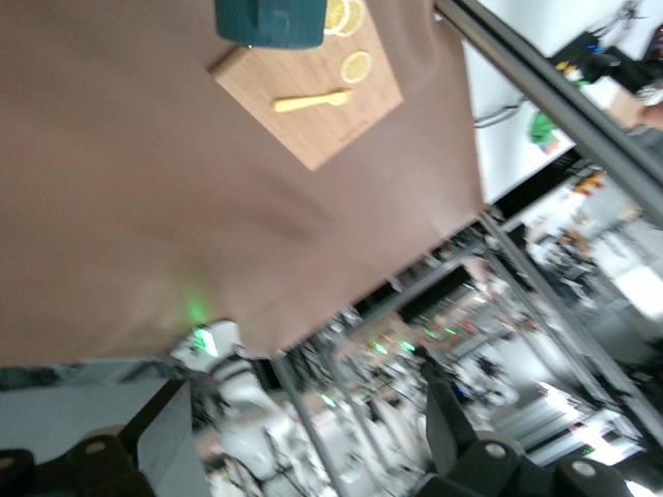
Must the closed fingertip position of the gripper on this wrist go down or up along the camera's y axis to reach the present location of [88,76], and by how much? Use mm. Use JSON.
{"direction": "up", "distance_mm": 280}

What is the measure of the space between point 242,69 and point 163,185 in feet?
0.834

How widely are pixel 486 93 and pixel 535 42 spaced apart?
0.479 feet

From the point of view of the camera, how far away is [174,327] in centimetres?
115.8

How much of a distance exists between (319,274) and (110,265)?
2.349 feet

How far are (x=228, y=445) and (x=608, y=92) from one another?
5.469ft

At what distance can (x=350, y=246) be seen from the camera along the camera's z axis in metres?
1.331

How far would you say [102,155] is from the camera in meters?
0.587

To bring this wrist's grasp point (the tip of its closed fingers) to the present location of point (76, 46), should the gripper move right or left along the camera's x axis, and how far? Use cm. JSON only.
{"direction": "left", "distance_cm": 28.6}

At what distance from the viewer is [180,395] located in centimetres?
14.1

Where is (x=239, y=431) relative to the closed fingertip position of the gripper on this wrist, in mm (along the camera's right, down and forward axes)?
(-251, 430, 938)

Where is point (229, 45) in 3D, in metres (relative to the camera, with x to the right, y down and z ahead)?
(-0.145, -0.286, 0.549)

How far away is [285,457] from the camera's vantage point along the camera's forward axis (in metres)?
1.124

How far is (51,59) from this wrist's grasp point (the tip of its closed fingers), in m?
0.514

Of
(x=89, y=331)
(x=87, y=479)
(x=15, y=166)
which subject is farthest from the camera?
(x=89, y=331)

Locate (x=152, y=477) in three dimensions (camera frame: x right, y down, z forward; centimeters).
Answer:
(-5.6, 6.9, 12.2)

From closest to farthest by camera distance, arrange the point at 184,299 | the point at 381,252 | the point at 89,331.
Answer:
1. the point at 89,331
2. the point at 184,299
3. the point at 381,252

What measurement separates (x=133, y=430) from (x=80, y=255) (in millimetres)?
737

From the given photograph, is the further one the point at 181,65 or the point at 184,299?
the point at 184,299

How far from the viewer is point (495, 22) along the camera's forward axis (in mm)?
596

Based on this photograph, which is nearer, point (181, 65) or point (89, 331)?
point (181, 65)

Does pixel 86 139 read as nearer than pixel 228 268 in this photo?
Yes

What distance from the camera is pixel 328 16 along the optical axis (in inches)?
22.28

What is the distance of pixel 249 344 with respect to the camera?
1.596 metres

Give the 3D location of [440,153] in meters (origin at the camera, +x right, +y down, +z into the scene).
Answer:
(0.295, -0.276, 1.116)

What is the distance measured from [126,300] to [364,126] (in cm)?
66.4

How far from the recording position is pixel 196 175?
71.5cm
